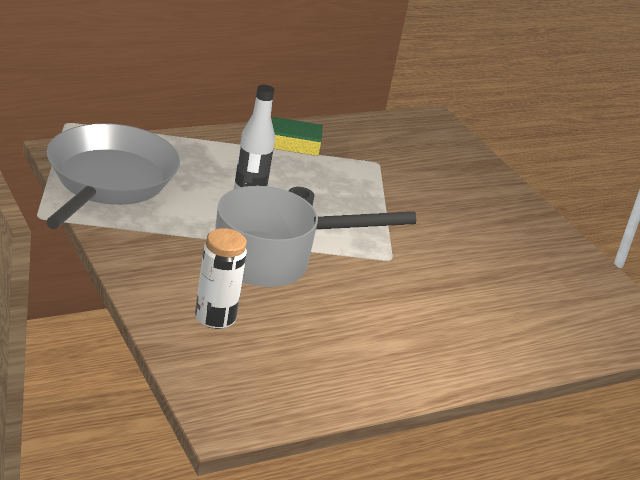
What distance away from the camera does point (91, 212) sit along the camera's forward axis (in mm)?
2199

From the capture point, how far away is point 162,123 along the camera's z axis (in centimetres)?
277.4

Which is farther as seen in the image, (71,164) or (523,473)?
(523,473)

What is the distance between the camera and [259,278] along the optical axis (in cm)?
208.6

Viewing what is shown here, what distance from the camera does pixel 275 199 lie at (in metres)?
2.193

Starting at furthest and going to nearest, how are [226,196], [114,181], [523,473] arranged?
[523,473] → [114,181] → [226,196]

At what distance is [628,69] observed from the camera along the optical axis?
15.575 ft

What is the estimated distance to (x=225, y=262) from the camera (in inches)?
75.02

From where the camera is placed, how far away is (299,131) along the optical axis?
2495 millimetres

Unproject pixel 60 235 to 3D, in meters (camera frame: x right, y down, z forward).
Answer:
(-0.581, -0.010, 2.819)

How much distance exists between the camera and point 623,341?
84.09 inches

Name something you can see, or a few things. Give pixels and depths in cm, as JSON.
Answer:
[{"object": "pot", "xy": [284, 222], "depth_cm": 220.9}, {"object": "pan", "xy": [109, 166], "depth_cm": 233.1}]

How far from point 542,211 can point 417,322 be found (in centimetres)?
50.7

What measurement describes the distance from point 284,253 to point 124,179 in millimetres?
403

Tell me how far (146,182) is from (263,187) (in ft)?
0.829

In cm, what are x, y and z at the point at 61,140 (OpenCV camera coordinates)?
(-47.6, -18.3, 231.9)

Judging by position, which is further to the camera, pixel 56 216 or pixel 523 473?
pixel 523 473

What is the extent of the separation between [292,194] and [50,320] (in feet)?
3.219
